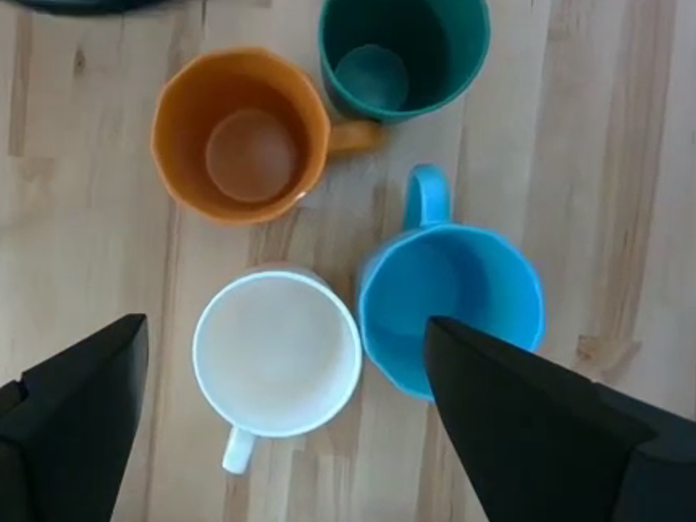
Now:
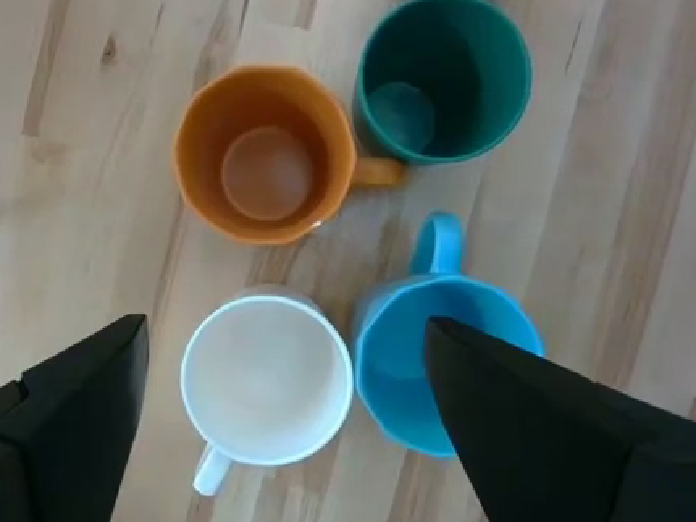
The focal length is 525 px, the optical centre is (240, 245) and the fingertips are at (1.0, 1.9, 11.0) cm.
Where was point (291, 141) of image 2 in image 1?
[269, 120]
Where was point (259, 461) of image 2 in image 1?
[282, 433]
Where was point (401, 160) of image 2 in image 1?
[375, 120]
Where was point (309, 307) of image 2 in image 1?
[308, 278]
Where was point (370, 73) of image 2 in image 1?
[331, 40]
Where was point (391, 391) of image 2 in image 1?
[398, 347]
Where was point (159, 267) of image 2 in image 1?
[161, 263]
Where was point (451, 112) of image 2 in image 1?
[420, 65]
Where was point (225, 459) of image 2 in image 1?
[249, 435]
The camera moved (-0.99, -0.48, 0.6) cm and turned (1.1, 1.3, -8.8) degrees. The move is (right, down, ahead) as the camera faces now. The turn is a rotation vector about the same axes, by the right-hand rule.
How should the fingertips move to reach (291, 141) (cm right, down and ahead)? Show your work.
In image 1: (269, 120)
Lens distortion: small
Corrected for the turn = (269, 120) rotated by (-1.1, -1.3, 8.8) degrees = (275, 136)
Disparity in x = 275 - 291 = -16 px
Pixels from centre = 275 - 240 = 35 px
Depth = (focal length * move right - pixels from centre * move ahead) / disparity = (525 * (-0.99) - 35 * 0.6) / (-16) = (-519.75 - 21) / (-16) = -540.75 / (-16) = 33.8 cm
Right of the camera = (x - centre x) * depth / focal length = (291 - 240) * 33.8 / 525 = 3.3 cm
Down from the camera = (y - centre y) * depth / focal length = (141 - 245) * 33.8 / 525 = -6.7 cm
Offset = (right, down, depth) - fingertips = (3.3, -6.7, 33.8) - (1.0, 1.9, 11.0) = (2.3, -8.6, 22.8) cm
Is that point where the fingertips would close? no
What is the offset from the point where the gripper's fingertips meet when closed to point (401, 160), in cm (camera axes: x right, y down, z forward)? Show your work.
In image 1: (375, 120)
Lens distortion: small
Corrected for the turn = (375, 120) rotated by (-1.1, -1.3, 8.8) degrees = (378, 152)
Disparity in x = 378 - 401 = -23 px
Pixels from centre = 378 - 240 = 138 px
Depth = (focal length * move right - pixels from centre * move ahead) / disparity = (525 * (-0.99) - 138 * 0.6) / (-23) = (-519.75 - 82.8) / (-23) = -602.55 / (-23) = 26.2 cm
Right of the camera = (x - centre x) * depth / focal length = (401 - 240) * 26.2 / 525 = 8.0 cm
Down from the camera = (y - centre y) * depth / focal length = (160 - 245) * 26.2 / 525 = -4.2 cm
Offset = (right, down, depth) - fingertips = (8.0, -4.2, 26.2) - (1.0, 1.9, 11.0) = (7.0, -6.1, 15.2) cm
Is that point where the fingertips would close? no
